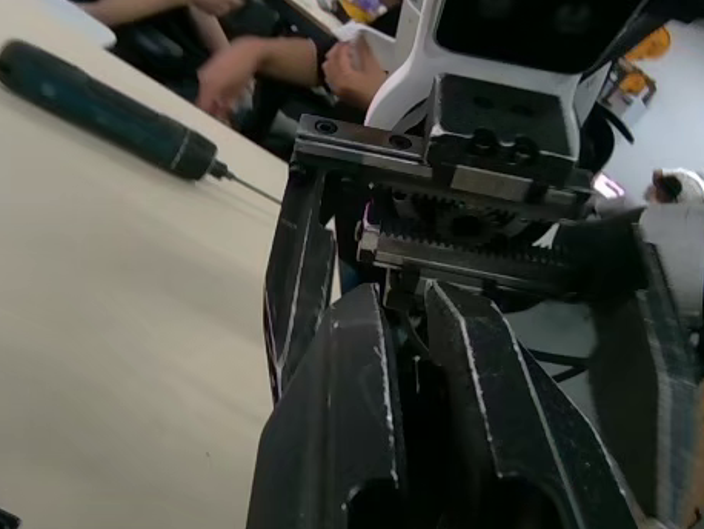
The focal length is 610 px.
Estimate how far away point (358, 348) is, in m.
0.070
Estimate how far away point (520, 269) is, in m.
0.149
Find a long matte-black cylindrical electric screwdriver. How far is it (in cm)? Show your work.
Position in the image: (103, 109)
Opposite edges: (126, 150), (148, 108)
Apparent span = sqrt((148 - 126)^2 + (150 - 108)^2) = 47 px
Real span: about 3.9 cm
Distance = focal length * real span / apparent span = 610 * 3.9 / 47 = 50.6 cm
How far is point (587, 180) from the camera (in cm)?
13.9
